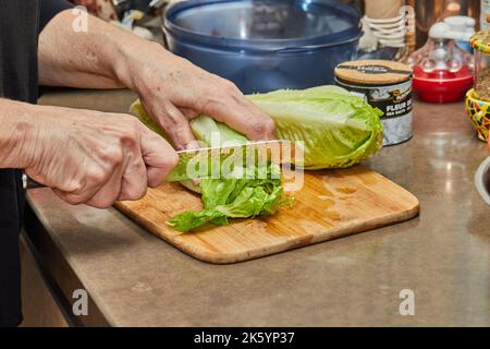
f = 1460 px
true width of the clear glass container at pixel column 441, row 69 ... 0.10 m
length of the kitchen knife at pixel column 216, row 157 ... 0.31 m
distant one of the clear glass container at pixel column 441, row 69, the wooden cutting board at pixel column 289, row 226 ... the clear glass container
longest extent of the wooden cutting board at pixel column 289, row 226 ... 0.33 m
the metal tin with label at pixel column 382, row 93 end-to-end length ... 0.11 m
